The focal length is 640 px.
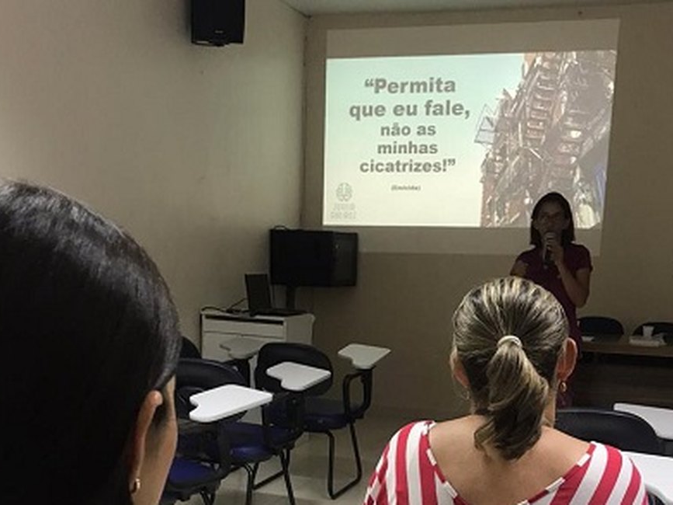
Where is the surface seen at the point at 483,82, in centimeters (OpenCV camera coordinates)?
(105, -121, 455)

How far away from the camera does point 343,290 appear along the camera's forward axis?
4.96 m

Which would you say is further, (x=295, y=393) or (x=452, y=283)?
(x=452, y=283)

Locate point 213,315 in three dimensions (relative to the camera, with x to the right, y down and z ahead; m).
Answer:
(-0.74, 0.38, 3.91)

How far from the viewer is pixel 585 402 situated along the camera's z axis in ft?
12.3

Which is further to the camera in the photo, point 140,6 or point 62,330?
point 140,6

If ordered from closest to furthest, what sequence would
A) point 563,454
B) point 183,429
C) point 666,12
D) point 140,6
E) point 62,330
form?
point 62,330
point 563,454
point 183,429
point 140,6
point 666,12

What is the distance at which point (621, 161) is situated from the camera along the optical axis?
4315 millimetres

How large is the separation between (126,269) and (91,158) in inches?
110

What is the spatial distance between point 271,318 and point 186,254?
0.63 metres

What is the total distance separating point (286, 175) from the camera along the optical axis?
4836 millimetres

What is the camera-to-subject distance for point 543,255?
10.5ft

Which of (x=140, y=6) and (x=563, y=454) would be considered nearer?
(x=563, y=454)

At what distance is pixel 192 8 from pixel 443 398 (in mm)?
3187

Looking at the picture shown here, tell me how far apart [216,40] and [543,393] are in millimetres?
3014

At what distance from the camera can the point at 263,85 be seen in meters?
4.43

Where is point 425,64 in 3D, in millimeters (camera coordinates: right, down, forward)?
(649, -1367, 4660)

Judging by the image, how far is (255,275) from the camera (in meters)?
4.22

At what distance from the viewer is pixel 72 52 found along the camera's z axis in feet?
9.34

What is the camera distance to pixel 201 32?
3.54 metres

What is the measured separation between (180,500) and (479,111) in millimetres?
3268

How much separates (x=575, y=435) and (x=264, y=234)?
2.98 m

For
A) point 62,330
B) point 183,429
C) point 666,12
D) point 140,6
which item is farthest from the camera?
point 666,12
